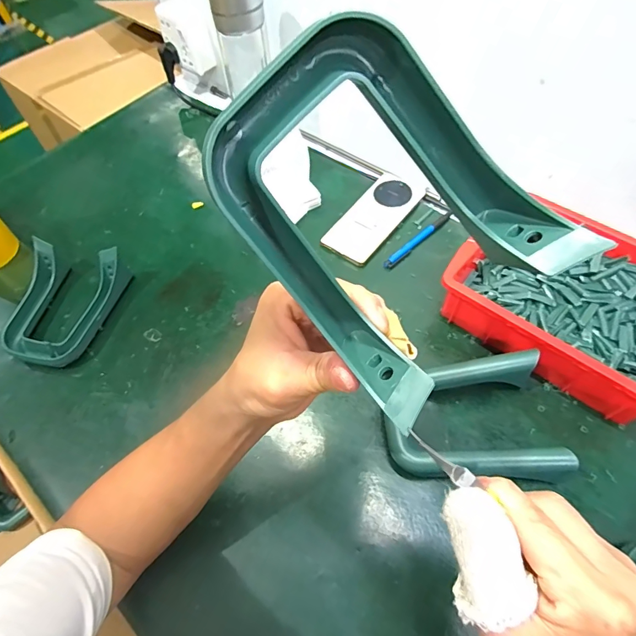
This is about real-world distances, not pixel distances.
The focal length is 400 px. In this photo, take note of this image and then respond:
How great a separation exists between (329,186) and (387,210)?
0.115m

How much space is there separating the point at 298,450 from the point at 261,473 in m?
0.045

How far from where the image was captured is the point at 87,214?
645 millimetres

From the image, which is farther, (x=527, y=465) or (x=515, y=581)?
(x=527, y=465)

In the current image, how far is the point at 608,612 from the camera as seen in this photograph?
0.529 feet

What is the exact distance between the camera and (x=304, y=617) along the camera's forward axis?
13.40 inches

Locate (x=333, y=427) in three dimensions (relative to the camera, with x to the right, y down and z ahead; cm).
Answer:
(1.6, 12.2, 43.4)

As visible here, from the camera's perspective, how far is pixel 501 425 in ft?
1.411

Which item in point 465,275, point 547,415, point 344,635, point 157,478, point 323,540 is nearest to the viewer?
point 157,478

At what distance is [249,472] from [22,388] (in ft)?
1.009

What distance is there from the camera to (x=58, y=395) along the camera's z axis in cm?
46.5

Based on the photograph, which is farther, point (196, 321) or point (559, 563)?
point (196, 321)

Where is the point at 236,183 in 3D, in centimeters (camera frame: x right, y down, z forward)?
(-4.0, -6.5, 19.7)

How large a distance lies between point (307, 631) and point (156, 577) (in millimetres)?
149

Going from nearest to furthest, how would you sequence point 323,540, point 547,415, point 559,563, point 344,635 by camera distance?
1. point 559,563
2. point 344,635
3. point 323,540
4. point 547,415

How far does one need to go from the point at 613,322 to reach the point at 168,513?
49.1cm

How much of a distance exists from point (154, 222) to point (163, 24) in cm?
36.5

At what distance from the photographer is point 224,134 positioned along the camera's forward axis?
19.3 cm

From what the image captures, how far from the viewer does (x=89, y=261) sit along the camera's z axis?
592 millimetres

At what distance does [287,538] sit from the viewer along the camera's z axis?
0.376 m

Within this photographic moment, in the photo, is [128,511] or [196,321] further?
[196,321]

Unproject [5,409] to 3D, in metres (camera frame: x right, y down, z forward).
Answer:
(-0.375, 0.110, 0.457)

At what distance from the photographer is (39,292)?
535mm
